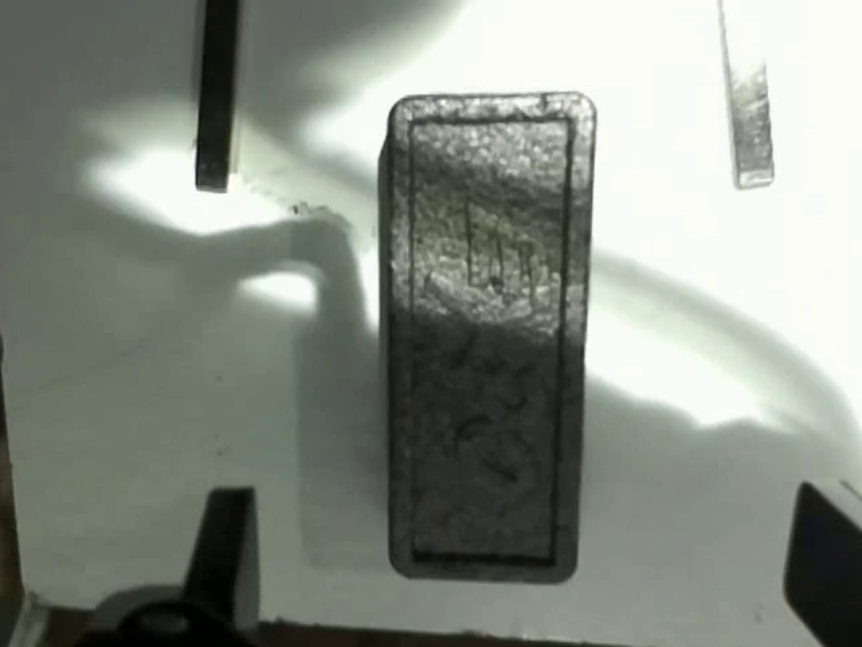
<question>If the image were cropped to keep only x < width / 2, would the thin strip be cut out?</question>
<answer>no</answer>
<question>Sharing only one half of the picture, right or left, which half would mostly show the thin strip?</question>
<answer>left</answer>
